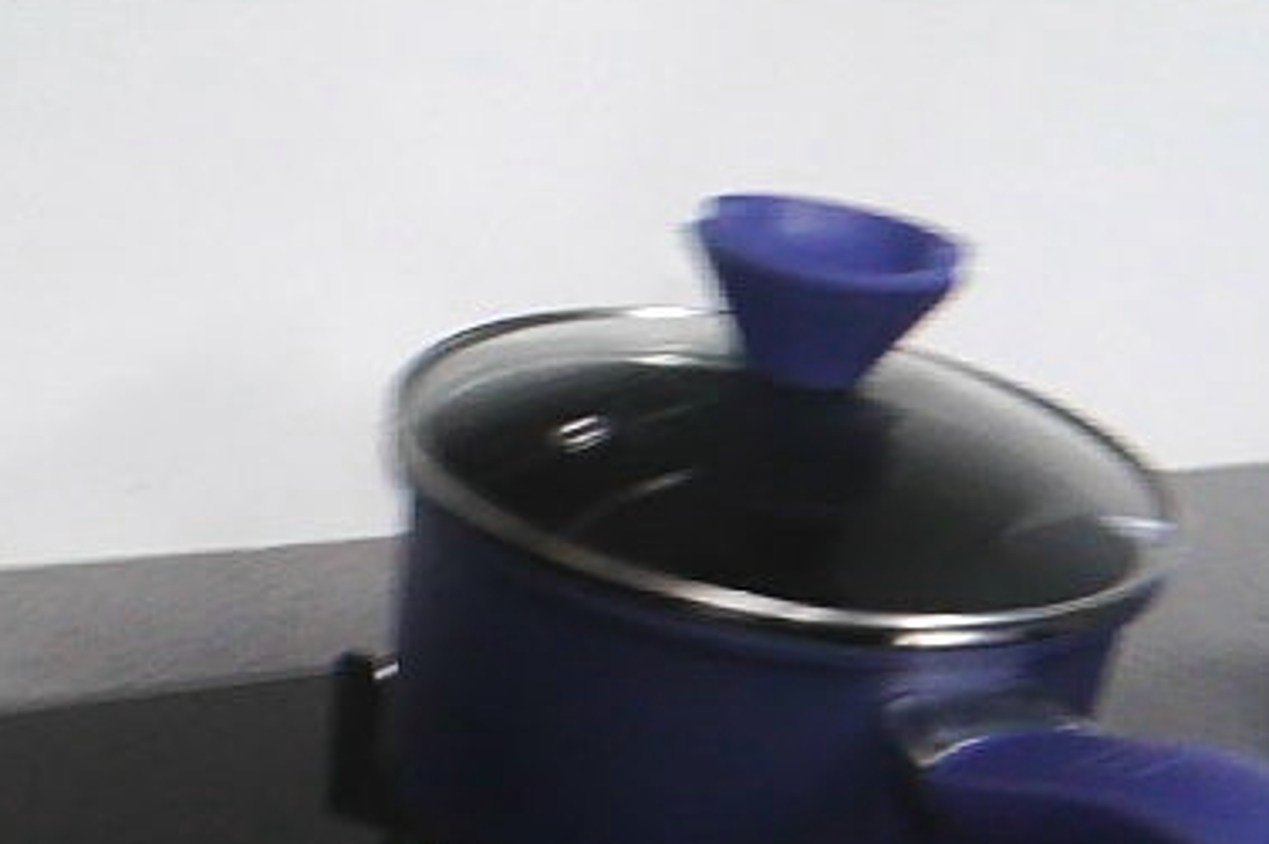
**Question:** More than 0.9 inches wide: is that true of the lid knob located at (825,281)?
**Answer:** yes

